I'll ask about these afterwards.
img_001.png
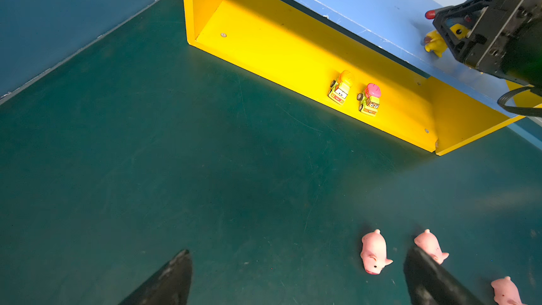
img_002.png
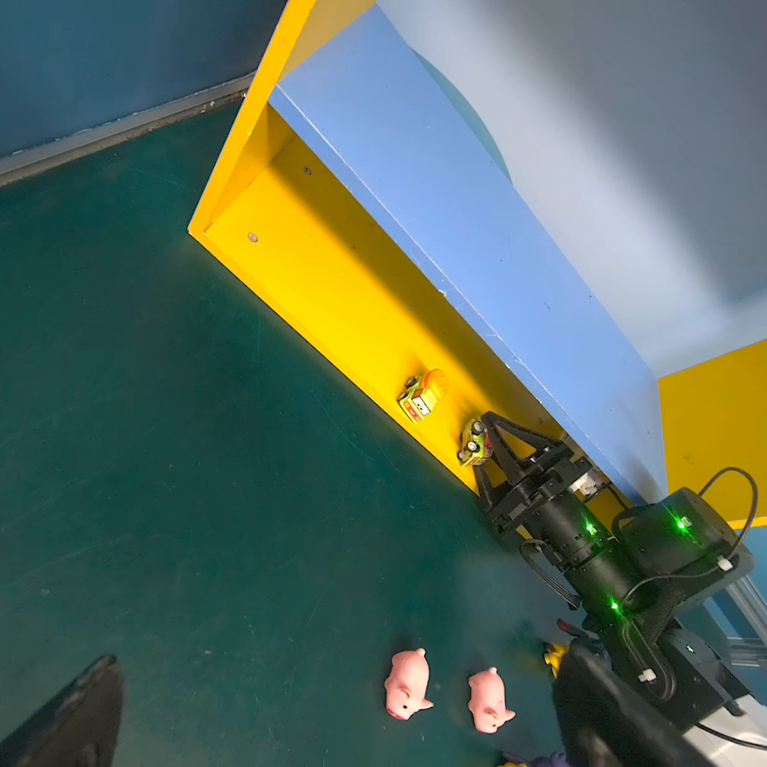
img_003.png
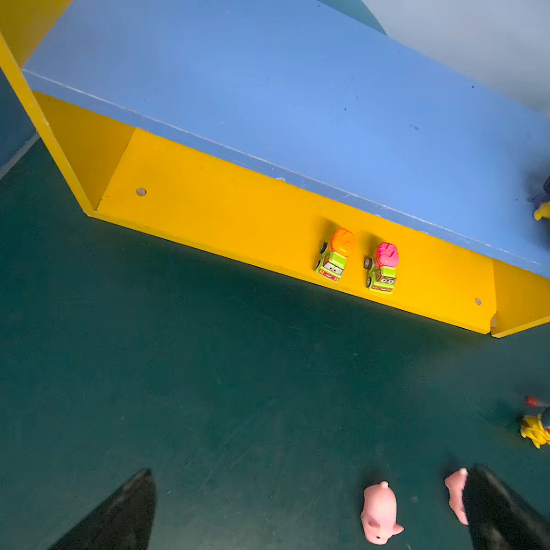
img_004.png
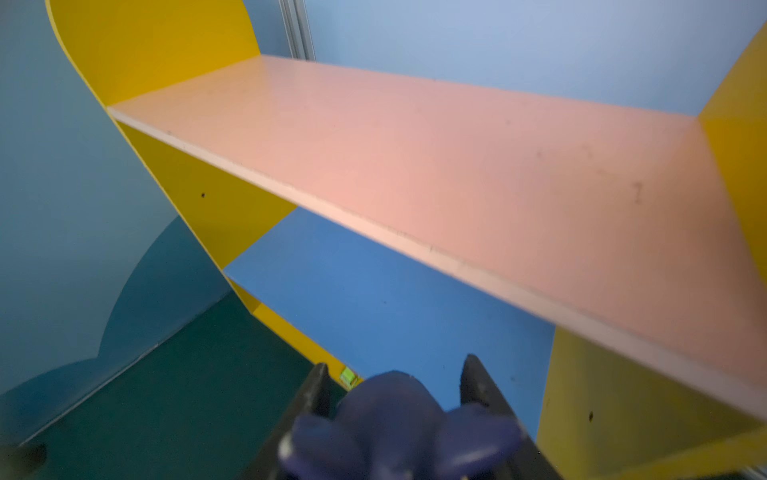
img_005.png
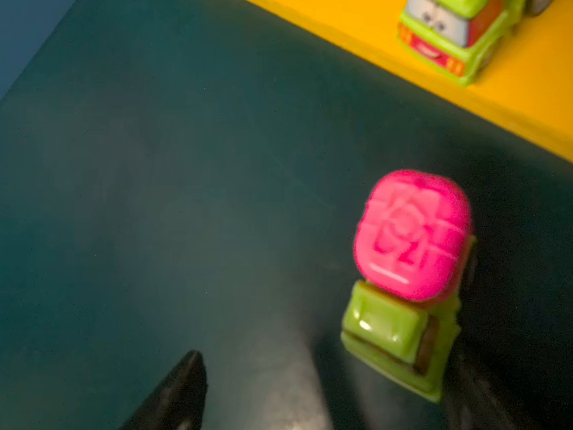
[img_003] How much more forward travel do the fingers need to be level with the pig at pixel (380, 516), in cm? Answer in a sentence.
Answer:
Ignoring sideways offset, the pig at pixel (380, 516) is ahead of the fingertips along the approach axis by 10.2 cm.
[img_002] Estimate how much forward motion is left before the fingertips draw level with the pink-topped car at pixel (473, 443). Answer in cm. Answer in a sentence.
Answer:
The fingertips would come level with the pink-topped car at pixel (473, 443) after a forward move of 30.9 cm.
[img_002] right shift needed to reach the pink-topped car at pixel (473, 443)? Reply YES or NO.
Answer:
YES
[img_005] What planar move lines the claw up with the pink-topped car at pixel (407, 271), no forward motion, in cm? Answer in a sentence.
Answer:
In the wrist camera view, aligning the jaws with the pink-topped car at pixel (407, 271) takes a move of 1.9 cm to the right and 3.9 cm up.
